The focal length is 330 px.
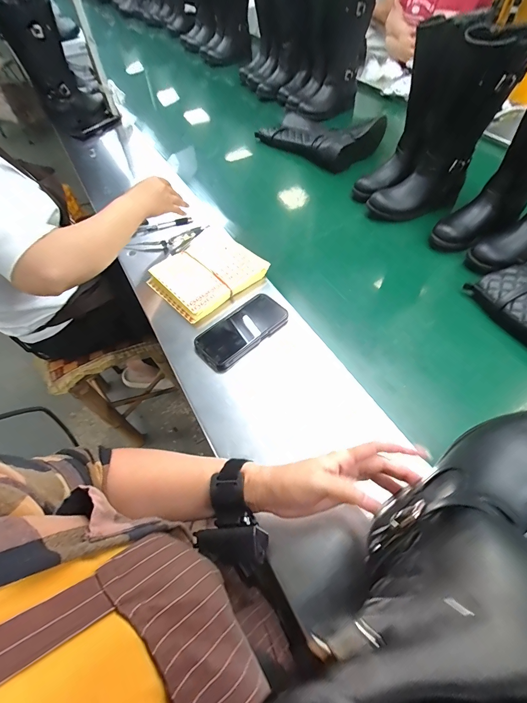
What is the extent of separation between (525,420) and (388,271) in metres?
0.530

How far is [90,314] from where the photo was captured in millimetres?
783

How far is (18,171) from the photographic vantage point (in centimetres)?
58.5

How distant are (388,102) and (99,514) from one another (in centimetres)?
154.0

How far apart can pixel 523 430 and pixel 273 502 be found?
232 mm

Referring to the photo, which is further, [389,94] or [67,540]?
[389,94]

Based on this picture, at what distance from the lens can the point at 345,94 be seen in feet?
3.714

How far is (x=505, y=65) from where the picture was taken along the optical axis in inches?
22.09

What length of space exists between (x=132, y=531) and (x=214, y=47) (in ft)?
6.843

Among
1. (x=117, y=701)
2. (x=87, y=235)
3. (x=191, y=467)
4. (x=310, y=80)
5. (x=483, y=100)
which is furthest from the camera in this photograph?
(x=310, y=80)

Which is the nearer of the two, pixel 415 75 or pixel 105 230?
pixel 105 230

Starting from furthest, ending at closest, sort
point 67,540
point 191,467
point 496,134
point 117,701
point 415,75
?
point 496,134
point 415,75
point 191,467
point 67,540
point 117,701

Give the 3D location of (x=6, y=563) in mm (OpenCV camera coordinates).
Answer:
(-138, 114, 176)

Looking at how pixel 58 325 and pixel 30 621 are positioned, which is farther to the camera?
pixel 58 325

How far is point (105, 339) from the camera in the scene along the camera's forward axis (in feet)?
2.863

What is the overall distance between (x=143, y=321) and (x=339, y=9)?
108.1cm

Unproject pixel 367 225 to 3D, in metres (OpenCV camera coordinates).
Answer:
(0.263, -0.320, 0.833)

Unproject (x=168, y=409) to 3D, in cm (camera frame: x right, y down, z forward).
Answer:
(-38.5, 23.7, 132.9)

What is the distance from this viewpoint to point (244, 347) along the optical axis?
21.81 inches

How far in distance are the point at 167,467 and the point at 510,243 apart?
75.3 centimetres

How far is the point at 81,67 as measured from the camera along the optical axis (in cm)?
136.7

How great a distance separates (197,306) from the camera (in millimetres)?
594

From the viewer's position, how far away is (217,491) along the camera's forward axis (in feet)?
1.116
